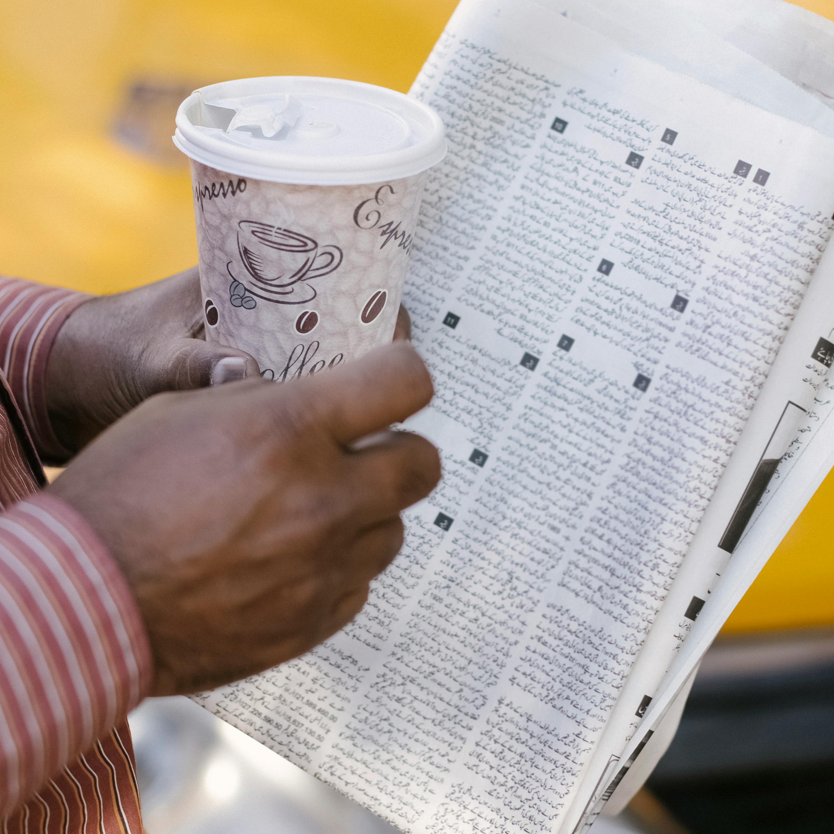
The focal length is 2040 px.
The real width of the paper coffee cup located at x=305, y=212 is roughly 0.097 m.
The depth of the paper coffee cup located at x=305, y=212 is 0.647 m.
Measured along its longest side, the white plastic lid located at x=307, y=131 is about 0.086 m.
